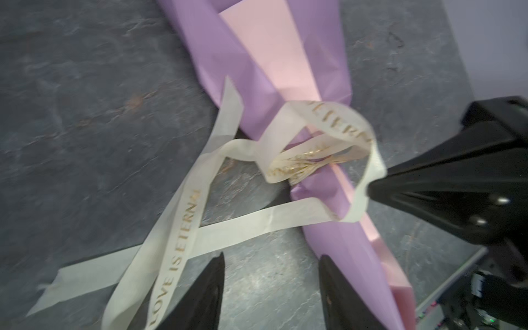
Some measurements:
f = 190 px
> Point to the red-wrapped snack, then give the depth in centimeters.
no red-wrapped snack in view
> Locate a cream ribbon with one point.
x=176, y=223
